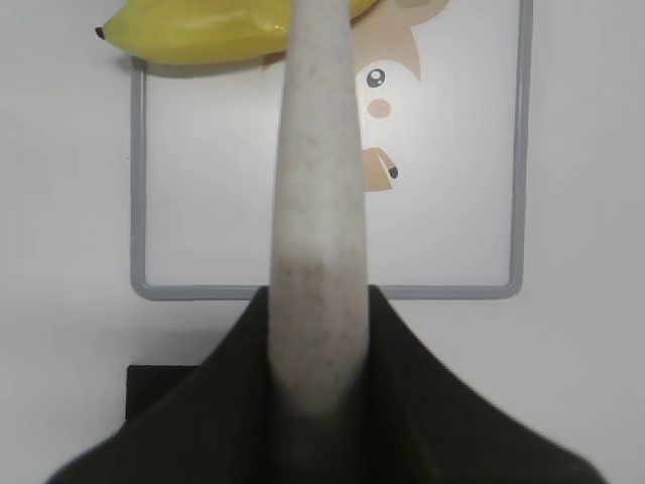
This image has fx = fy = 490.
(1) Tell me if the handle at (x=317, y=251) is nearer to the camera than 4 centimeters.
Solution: Nope.
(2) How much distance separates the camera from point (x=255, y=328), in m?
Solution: ~0.096 meters.
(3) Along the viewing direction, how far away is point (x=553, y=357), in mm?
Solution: ~294 millimeters.
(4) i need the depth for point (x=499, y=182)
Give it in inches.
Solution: ~11.1 inches.
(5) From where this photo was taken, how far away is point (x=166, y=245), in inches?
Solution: ~10.7 inches.
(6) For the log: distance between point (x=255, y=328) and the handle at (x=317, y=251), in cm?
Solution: ~2.3 centimeters.
